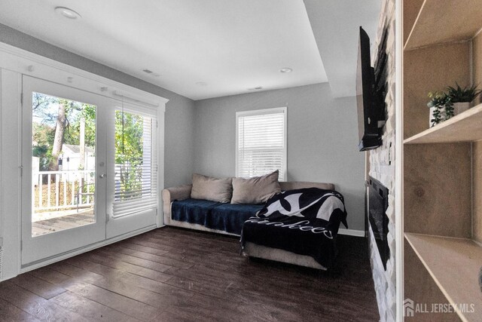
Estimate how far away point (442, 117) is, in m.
0.769
